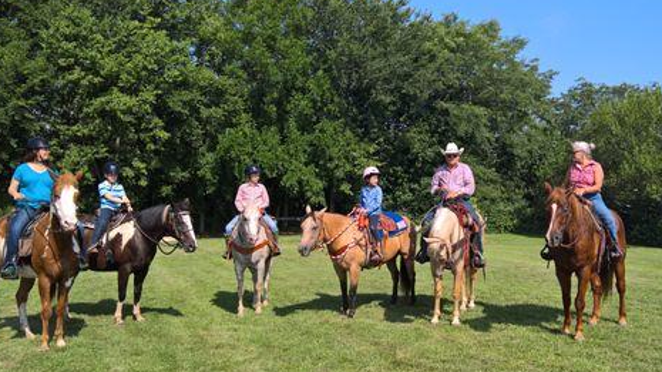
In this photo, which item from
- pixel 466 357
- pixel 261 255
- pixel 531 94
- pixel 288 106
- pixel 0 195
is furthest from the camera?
pixel 531 94

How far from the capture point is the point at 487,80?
42.4 m

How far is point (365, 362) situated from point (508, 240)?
31343 mm

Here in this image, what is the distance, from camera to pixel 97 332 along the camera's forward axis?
365 inches

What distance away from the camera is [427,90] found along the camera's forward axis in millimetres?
39507

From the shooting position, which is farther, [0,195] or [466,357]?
[0,195]

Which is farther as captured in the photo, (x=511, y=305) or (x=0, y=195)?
(x=0, y=195)

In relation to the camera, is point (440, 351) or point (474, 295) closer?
point (440, 351)

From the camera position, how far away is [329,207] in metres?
40.1

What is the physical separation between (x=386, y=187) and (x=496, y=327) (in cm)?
3208

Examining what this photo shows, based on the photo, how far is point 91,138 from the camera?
96.5ft

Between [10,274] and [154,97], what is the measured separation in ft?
73.9

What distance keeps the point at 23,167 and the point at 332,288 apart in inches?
317

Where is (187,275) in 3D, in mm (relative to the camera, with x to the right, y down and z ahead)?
(-4412, 2760, 16759)

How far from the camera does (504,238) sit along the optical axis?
37.9 metres

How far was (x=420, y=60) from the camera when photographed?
4041 cm

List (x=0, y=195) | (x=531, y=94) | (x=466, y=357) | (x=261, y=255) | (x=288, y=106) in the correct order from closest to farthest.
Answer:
(x=466, y=357) → (x=261, y=255) → (x=0, y=195) → (x=288, y=106) → (x=531, y=94)

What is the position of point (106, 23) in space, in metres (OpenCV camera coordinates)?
(-11.91, -8.60, 29.27)

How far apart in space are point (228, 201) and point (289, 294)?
28.4 metres

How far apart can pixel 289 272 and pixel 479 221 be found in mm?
8477

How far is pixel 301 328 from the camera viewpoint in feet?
31.0

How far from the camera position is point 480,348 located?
8.09 meters

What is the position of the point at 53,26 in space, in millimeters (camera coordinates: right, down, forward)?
(-14125, -8111, 28162)
